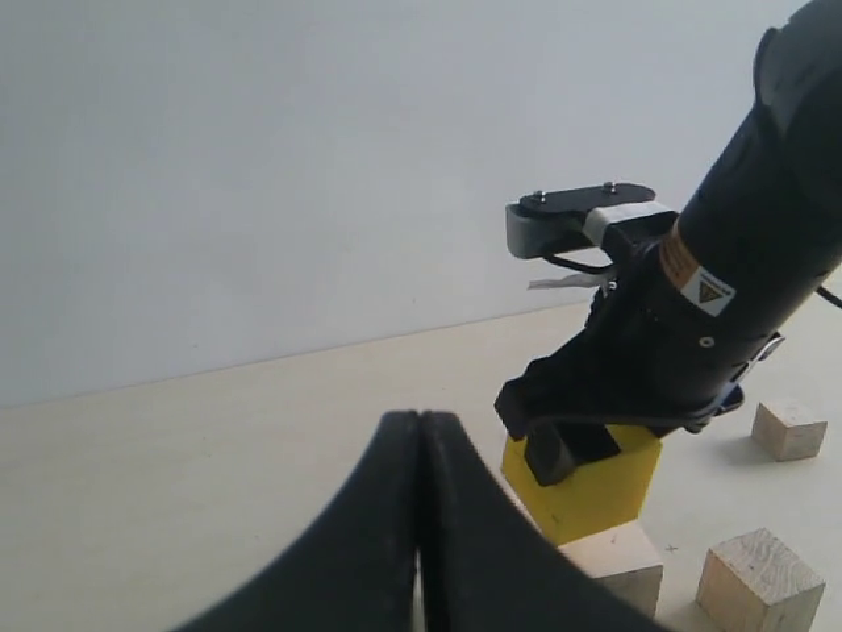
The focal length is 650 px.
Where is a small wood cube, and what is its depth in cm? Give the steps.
Position in the image: (790, 429)
Edge pixels: (780, 461), (795, 401)
Apparent size = √((795 − 780)² + (461 − 401)²) = 62 px
Actual size ≈ 5.5 cm
Depth = focal length × actual size / apparent size = 650 × 5.5 / 62 = 57.7 cm
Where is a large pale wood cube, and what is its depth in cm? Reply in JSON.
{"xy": [619, 560], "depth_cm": 39.8}
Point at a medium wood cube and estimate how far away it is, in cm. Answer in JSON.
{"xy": [762, 579], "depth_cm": 40.7}
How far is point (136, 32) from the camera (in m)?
0.580
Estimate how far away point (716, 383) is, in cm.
29.2
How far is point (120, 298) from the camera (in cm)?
66.8
